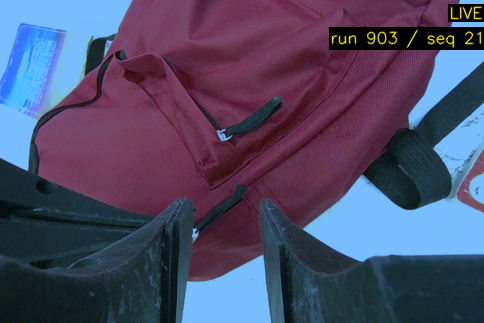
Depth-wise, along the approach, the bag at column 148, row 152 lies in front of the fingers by 0.12 m.
